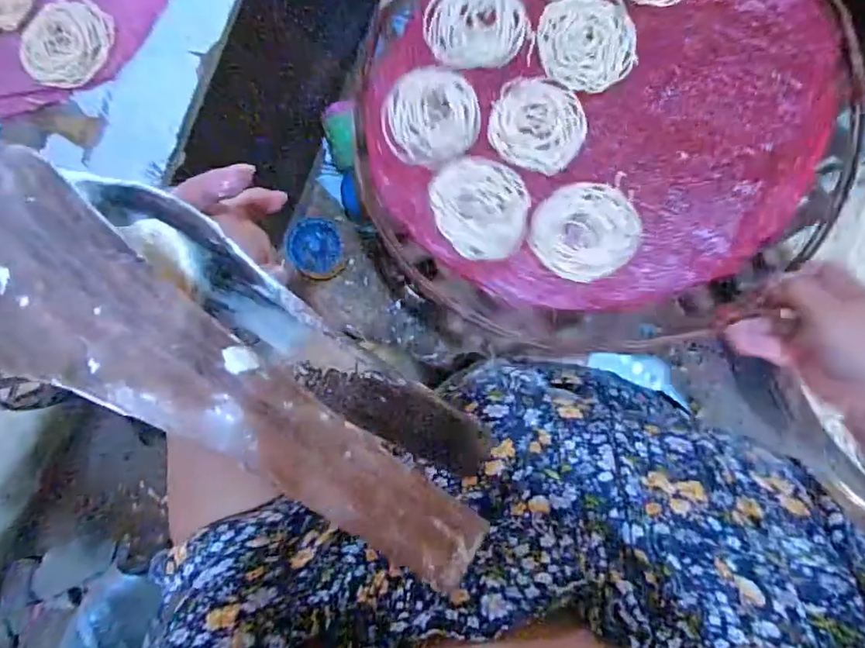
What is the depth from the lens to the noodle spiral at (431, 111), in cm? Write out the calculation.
Edges: (430, 65), (430, 169)
Actual span across the line of sight ≈ 8.3 cm
Span in pixels = 169 - 65 = 104 px
Focal length ≈ 540 px
Distance = focal length × actual span / span in pixels = 540 × 8.3 / 104 = 43.1 cm
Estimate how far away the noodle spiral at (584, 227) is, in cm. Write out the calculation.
Edges: (528, 232), (642, 232)
Actual span across the line of sight ≈ 8.8 cm
Span in pixels = 642 - 528 = 114 px
Distance = focal length × actual span / span in pixels = 540 × 8.8 / 114 = 41.7 cm
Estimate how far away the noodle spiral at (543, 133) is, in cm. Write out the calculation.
Edges: (487, 127), (587, 127)
Actual span across the line of sight ≈ 7.9 cm
Span in pixels = 587 - 487 = 100 px
Distance = focal length × actual span / span in pixels = 540 × 7.9 / 100 = 42.7 cm
